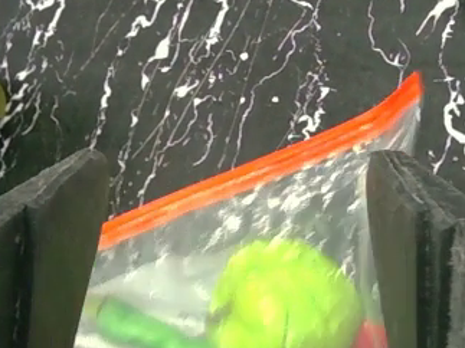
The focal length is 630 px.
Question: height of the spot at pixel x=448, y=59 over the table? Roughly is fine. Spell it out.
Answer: zero millimetres

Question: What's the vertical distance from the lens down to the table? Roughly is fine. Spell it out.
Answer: three hundred fifty-four millimetres

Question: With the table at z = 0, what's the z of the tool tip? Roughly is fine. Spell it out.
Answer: two hundred thirty-two millimetres

